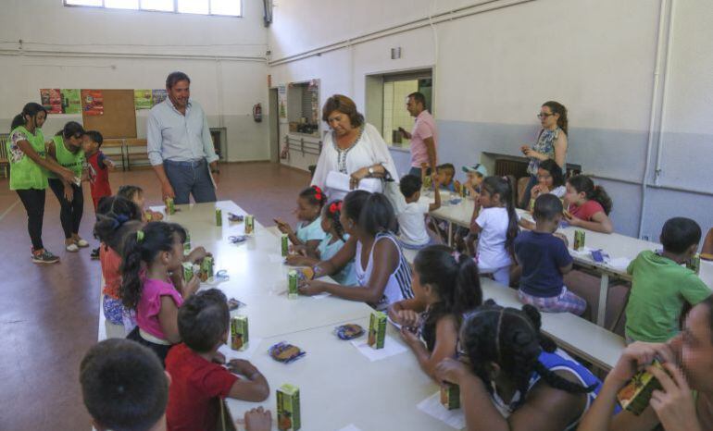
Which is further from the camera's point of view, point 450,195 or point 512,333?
point 450,195

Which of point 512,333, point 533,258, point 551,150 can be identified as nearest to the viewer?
point 512,333

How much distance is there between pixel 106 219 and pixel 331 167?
4.93 ft

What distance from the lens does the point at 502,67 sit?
601 centimetres

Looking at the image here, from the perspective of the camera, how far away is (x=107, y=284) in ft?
8.04

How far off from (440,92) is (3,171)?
10.4m

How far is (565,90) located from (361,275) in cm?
378

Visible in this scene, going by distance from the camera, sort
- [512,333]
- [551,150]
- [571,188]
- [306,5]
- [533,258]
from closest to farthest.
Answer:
1. [512,333]
2. [533,258]
3. [571,188]
4. [551,150]
5. [306,5]

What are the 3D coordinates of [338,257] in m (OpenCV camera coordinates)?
(-0.10, 0.24, 2.87)

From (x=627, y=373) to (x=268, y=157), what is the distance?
13649 mm

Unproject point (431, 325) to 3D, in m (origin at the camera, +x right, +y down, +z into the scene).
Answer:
(0.28, 0.41, 1.84)

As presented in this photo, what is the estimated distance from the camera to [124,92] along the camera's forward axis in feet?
40.6

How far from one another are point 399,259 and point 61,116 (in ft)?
40.2

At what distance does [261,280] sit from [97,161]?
3706 mm

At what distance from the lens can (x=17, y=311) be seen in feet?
13.1

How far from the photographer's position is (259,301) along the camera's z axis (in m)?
2.33

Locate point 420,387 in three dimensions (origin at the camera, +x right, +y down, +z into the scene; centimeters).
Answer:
(21, 56, 161)

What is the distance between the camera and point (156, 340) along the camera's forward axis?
2.06 metres

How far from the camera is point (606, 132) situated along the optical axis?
4.91 m

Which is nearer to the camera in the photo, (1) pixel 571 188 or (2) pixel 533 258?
(2) pixel 533 258

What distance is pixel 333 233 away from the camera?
3.25 metres

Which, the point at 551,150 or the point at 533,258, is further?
the point at 551,150

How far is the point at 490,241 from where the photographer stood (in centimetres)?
352
